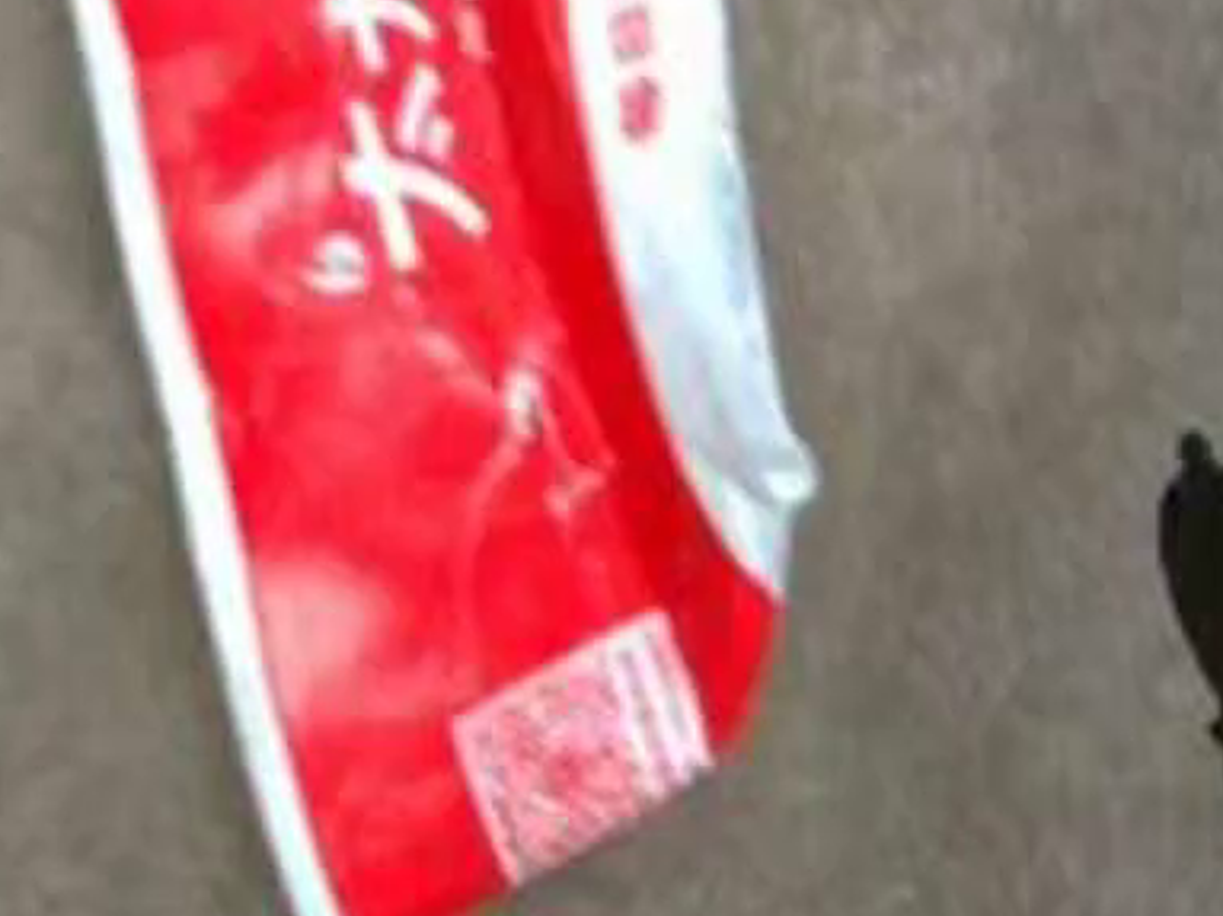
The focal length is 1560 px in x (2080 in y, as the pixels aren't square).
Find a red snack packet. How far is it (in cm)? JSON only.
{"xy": [416, 317], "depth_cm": 23.9}
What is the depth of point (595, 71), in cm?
21.3
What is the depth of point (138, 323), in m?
0.24
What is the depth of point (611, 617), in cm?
23.6
